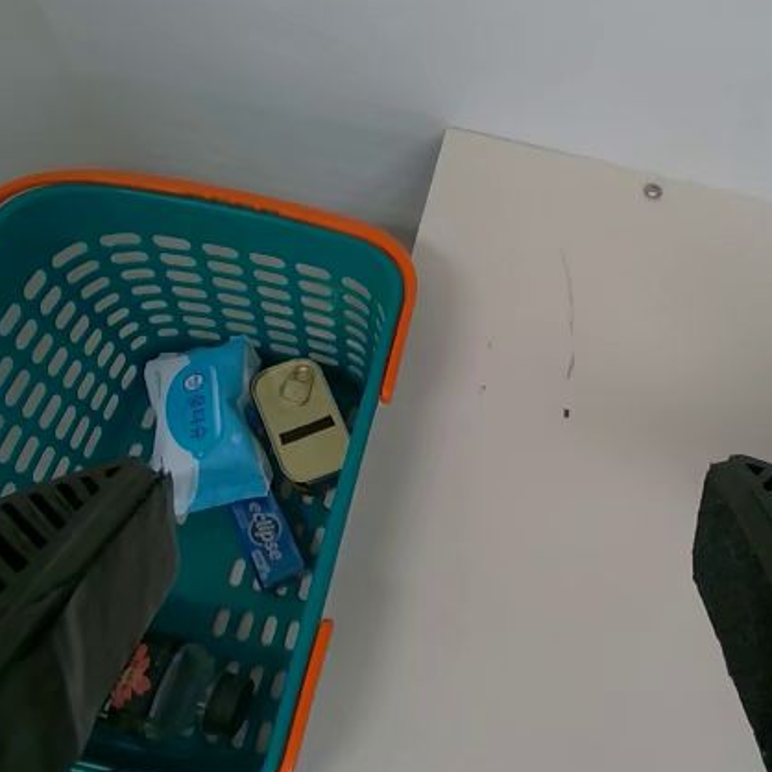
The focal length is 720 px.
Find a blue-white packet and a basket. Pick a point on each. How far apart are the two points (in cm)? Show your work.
Blue-white packet: pixel (204, 444), depth ~ 53.5 cm
Basket: pixel (85, 276), depth ~ 50.9 cm
Difference in the image plane ~ 14.2 cm
Depth difference = 53.5 - 50.9 = 2.6 cm
Distance = sqrt(difference in the image plane**2 + depth difference**2) = sqrt(14.2**2 + 2.6**2) = 14.4 cm
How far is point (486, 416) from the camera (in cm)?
48.0
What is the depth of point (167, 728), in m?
0.46
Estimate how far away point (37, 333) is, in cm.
47.7
